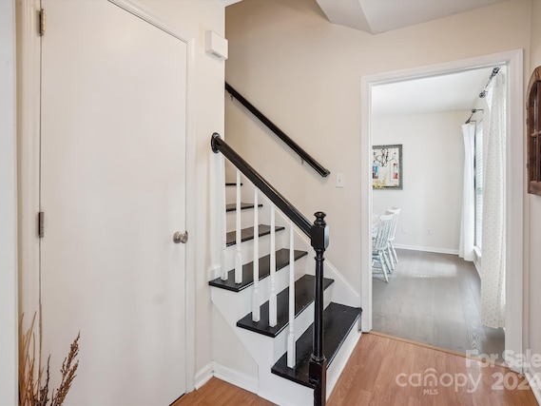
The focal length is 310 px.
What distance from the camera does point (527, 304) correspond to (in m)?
1.97

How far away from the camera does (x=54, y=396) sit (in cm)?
112

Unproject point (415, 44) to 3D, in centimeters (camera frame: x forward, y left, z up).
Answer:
(225, -103, 113)

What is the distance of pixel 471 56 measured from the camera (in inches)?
82.4

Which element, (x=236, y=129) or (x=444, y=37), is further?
(x=236, y=129)

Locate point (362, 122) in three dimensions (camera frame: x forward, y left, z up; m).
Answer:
(2.40, -0.70, 0.62)

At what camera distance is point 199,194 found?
1.77 metres

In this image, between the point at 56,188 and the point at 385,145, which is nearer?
the point at 56,188

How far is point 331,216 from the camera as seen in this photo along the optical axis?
8.40 ft

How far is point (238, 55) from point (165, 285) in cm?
234

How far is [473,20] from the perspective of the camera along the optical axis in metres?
2.08

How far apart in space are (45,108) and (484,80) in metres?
4.40

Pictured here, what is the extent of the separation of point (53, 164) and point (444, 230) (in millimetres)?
5675

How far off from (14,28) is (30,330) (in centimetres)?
96

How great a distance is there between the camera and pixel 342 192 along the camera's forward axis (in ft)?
8.21

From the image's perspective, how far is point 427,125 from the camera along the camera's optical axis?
214 inches

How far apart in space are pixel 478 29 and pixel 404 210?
3947 millimetres

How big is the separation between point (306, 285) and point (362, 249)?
20.7 inches

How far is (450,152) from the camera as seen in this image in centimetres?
528

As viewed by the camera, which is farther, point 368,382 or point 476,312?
point 476,312

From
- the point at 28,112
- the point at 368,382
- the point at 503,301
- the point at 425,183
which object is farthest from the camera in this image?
the point at 425,183

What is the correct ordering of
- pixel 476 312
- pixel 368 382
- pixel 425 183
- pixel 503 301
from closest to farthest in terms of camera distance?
pixel 368 382 → pixel 503 301 → pixel 476 312 → pixel 425 183

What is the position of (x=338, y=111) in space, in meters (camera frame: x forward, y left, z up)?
(2.50, -0.54, 0.73)
